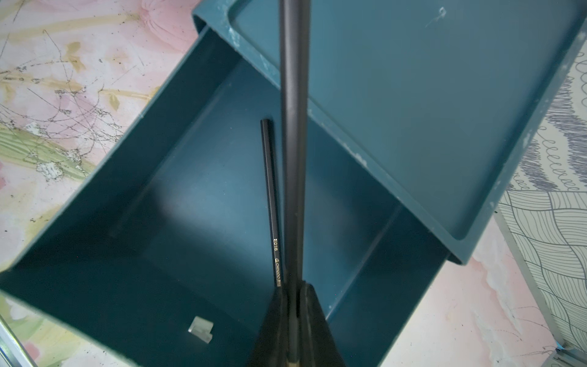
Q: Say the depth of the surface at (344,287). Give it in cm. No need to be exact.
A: 18
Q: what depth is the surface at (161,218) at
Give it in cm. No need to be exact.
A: 15
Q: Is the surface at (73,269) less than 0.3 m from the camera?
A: yes
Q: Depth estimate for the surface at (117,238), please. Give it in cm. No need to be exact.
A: 15
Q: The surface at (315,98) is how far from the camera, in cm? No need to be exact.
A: 10
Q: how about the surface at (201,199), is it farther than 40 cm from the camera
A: no
